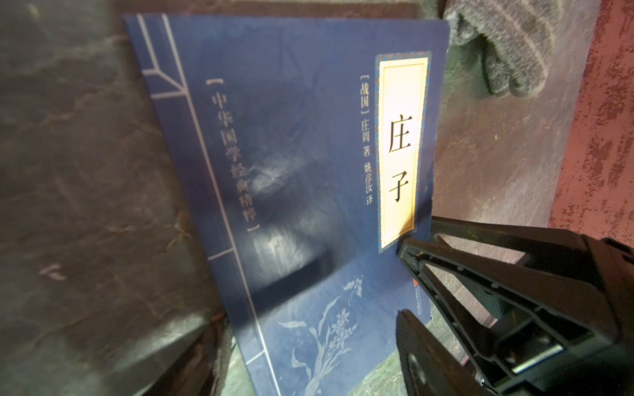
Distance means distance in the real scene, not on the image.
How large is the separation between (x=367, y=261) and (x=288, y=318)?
0.164ft

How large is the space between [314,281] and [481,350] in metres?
0.098

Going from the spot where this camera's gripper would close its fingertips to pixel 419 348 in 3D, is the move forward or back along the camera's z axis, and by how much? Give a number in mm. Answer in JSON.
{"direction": "back", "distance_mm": 20}

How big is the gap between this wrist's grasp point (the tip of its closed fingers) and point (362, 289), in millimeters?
41

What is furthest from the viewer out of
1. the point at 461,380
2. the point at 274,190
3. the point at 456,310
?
the point at 456,310

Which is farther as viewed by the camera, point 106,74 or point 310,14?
point 310,14

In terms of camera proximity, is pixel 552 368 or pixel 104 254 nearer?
pixel 104 254

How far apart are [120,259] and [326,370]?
0.367 feet

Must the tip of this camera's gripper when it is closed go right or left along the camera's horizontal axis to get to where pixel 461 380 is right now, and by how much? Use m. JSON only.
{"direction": "right", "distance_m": 0.040}

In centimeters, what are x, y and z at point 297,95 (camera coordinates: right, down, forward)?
(-0.6, -3.5, 8.2)

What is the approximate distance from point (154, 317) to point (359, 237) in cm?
9.2

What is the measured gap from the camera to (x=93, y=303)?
70 millimetres

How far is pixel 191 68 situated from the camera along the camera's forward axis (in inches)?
2.53

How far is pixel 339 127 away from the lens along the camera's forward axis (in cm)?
9.5

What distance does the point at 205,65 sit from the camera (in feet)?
0.216

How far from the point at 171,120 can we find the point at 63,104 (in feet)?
0.083

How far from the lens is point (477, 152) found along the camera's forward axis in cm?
19.5

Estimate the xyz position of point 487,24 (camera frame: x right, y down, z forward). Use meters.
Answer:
(0.097, -0.090, 0.125)

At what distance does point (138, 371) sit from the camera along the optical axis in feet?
0.268

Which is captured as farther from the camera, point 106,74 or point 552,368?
point 552,368

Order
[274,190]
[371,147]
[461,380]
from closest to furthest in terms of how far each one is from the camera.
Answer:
[461,380] → [274,190] → [371,147]

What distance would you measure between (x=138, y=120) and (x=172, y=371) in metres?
0.070

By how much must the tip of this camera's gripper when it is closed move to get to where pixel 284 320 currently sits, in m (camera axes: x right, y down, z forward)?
(-0.014, 0.002, 0.005)

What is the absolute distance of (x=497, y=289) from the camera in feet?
0.359

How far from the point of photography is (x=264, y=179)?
0.271ft

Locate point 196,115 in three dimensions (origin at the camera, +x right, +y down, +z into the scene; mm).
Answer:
(-36, -23, 68)

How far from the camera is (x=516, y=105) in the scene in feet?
0.719
